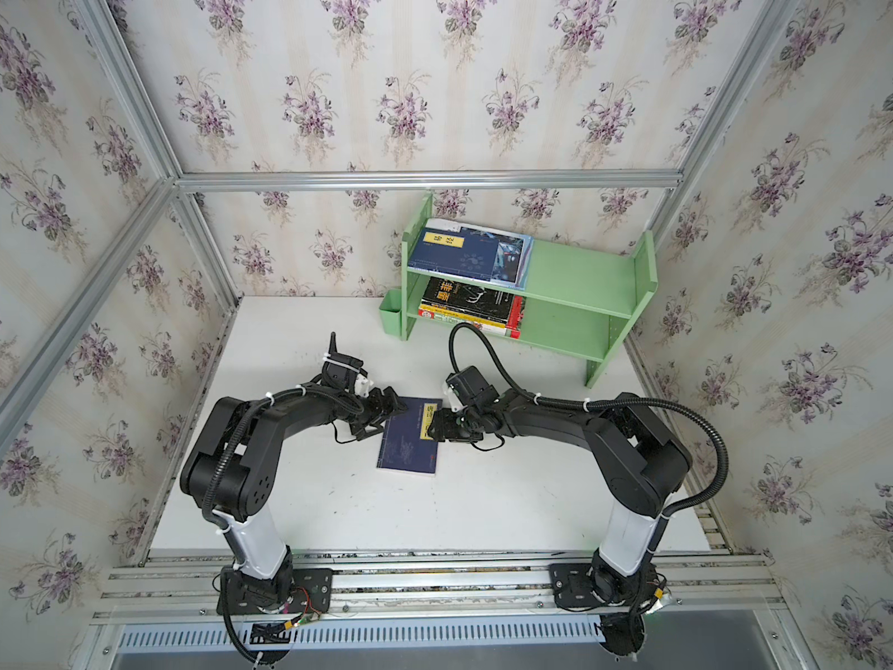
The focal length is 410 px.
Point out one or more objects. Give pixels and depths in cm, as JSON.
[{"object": "white science youth magazine", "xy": [512, 258], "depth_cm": 93.8}, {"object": "black book yellow title", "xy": [455, 295], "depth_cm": 99.7}, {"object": "aluminium mounting rail frame", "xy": [737, 587], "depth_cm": 76.0}, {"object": "green metal bookshelf", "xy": [570, 300], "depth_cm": 85.2}, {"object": "green pen holder cup", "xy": [390, 312], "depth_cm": 107.7}]
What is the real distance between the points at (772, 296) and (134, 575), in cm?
132.1
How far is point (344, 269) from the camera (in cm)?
122.0
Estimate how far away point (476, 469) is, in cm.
90.0
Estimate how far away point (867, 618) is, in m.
0.61
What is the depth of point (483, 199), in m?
1.08
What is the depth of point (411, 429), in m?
0.95
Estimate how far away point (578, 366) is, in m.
1.08
